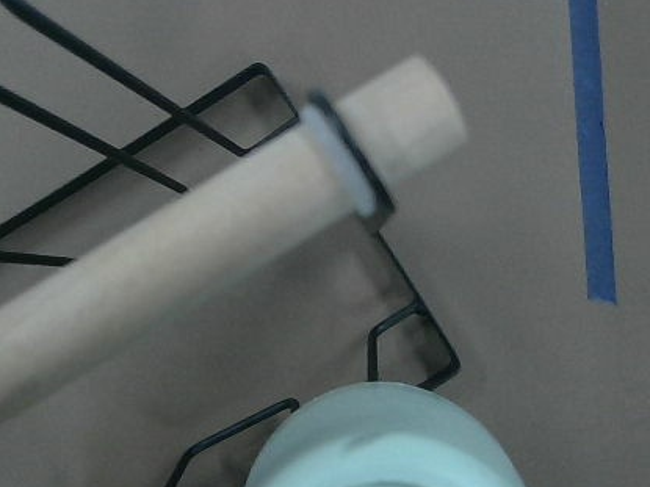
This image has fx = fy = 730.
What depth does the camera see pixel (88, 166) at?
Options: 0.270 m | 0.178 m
0.270 m
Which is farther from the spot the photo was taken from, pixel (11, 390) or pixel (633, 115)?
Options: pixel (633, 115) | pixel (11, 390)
pixel (633, 115)
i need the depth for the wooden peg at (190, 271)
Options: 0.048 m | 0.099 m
0.099 m
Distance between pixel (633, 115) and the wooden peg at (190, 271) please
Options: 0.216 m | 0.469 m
0.216 m
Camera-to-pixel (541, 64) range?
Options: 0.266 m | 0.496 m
0.266 m
